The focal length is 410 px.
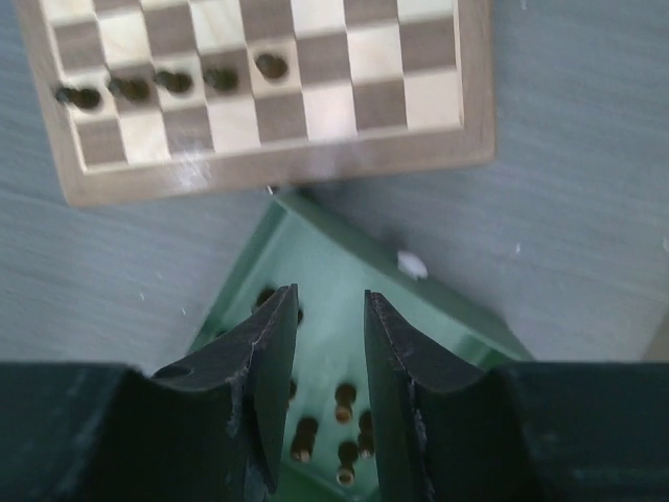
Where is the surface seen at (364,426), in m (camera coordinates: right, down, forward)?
(0.022, 0.134, 0.312)

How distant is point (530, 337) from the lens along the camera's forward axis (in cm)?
29.1

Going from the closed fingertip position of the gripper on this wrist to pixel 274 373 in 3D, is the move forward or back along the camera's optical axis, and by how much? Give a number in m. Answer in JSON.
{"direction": "back", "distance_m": 0.053}

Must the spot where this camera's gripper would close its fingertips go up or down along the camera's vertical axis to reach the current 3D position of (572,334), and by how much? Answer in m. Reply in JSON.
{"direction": "down", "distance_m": 0.041}

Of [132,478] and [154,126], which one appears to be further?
[154,126]

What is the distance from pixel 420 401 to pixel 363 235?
230 millimetres

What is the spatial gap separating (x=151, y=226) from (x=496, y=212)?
9.72 inches

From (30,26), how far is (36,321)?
21.9cm

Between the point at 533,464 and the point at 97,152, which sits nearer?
the point at 533,464

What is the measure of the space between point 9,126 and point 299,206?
234mm

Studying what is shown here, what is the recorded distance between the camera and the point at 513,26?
0.250 metres

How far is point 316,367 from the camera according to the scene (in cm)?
31.2

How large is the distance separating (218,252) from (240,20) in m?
0.154

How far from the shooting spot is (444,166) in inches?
9.80

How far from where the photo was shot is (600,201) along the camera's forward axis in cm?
26.6

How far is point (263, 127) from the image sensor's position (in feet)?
0.835

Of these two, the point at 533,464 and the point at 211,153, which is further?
the point at 211,153

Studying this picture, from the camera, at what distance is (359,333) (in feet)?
0.993

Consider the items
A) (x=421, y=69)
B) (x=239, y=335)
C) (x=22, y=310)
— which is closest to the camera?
(x=239, y=335)

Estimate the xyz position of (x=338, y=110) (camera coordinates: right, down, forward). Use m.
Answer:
(0.001, -0.085, 0.248)

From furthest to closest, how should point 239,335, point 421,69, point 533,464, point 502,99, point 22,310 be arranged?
point 22,310
point 502,99
point 421,69
point 239,335
point 533,464

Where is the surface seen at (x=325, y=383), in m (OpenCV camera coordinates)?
(-0.008, 0.102, 0.314)

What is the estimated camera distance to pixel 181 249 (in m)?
0.304

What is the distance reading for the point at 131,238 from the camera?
12.08 inches

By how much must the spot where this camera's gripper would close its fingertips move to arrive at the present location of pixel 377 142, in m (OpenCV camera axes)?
(0.028, -0.084, 0.100)

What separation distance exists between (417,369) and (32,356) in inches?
15.00

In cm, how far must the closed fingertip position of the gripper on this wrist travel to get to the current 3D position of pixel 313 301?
15.3
